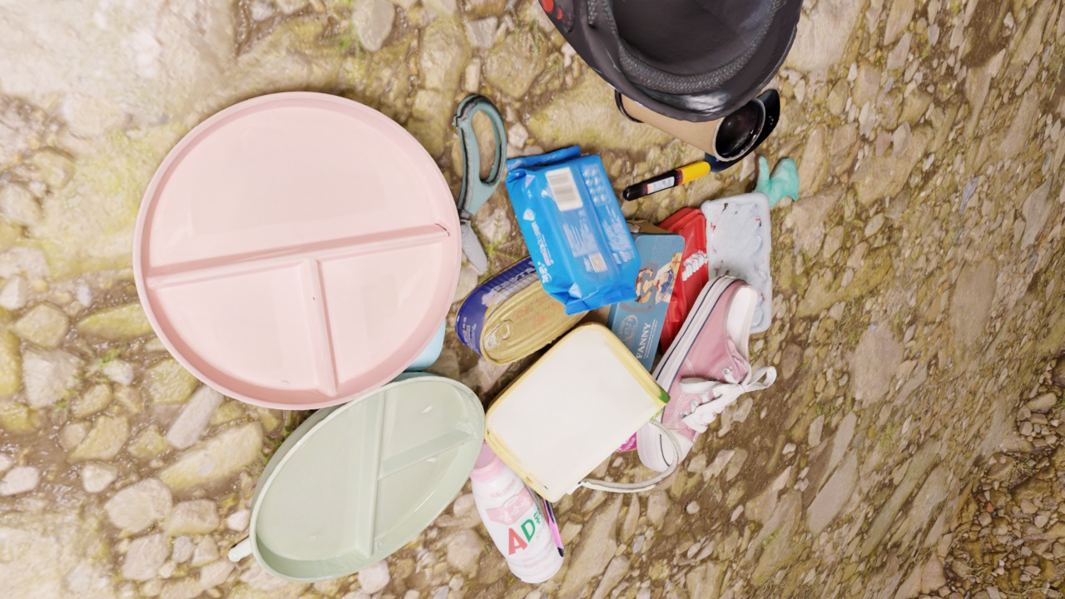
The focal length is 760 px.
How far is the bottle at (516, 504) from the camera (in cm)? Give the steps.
Edges: (479, 452), (554, 575)
True size ≈ 15.7 cm
Size in the image = √((554 − 479)² + (575 − 452)²) = 144 px
Distance = focal length × true size ÷ size in the image = 760 × 15.7 ÷ 144 = 82.9 cm
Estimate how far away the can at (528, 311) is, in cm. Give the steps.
Edges: (455, 331), (585, 312)
True size ≈ 12.8 cm
Size in the image = √((585 − 455)² + (331 − 312)²) = 131 px
Distance = focal length × true size ÷ size in the image = 760 × 12.8 ÷ 131 = 74.3 cm
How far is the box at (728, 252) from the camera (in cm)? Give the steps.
Edges: (751, 192), (751, 334)
True size ≈ 17.1 cm
Size in the image = 334 − 192 = 142 px
Distance = focal length × true size ÷ size in the image = 760 × 17.1 ÷ 142 = 91.5 cm
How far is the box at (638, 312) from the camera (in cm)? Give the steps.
Edges: (680, 234), (632, 354)
True size ≈ 13.9 cm
Size in the image = √((680 − 632)² + (354 − 234)²) = 129 px
Distance = focal length × true size ÷ size in the image = 760 × 13.9 ÷ 129 = 81.9 cm
